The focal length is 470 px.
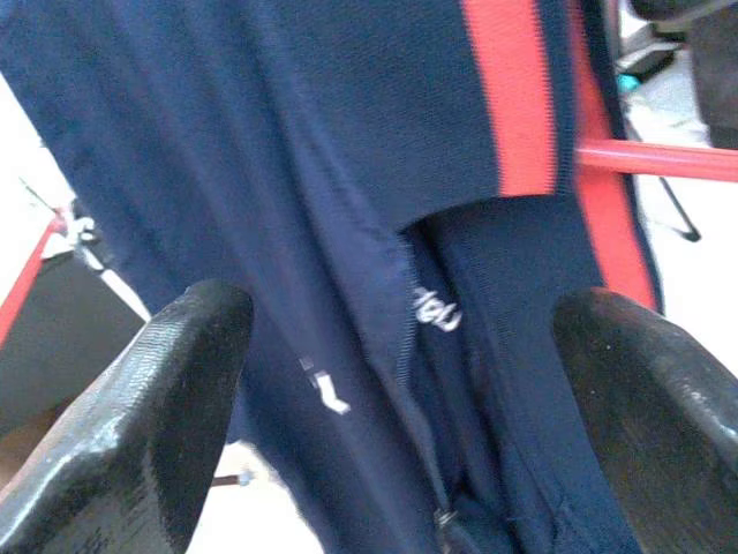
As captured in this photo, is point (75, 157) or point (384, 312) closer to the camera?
point (384, 312)

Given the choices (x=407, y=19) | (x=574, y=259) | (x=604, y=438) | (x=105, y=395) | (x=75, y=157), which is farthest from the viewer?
(x=75, y=157)

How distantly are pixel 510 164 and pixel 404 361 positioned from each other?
0.073 metres

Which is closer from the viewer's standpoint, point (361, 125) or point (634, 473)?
point (634, 473)

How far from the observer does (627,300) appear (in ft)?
0.287

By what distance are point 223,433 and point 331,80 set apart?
0.083 m

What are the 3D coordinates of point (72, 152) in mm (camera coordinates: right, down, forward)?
(-116, -49, 180)

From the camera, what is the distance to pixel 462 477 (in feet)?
0.729

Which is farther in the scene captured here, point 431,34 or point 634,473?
point 431,34

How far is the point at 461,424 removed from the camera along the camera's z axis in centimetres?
20.0

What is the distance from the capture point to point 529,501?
208mm

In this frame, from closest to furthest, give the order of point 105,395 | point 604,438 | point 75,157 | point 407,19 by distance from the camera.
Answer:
point 105,395 → point 604,438 → point 407,19 → point 75,157

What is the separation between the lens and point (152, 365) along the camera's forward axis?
0.212 ft

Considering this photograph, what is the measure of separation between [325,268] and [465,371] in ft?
0.227

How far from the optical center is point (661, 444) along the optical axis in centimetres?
6.6

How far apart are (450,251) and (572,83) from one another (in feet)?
0.187

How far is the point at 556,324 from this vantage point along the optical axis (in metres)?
0.099

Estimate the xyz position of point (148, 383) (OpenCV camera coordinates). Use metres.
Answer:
(-0.030, 0.014, 0.062)

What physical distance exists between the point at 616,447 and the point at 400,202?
0.079m

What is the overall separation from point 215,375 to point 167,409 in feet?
0.044

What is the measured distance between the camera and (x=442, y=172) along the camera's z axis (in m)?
0.119

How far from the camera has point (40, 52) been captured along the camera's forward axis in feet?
0.537

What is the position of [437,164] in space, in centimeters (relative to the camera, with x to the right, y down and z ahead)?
(1.7, -2.9, 11.8)
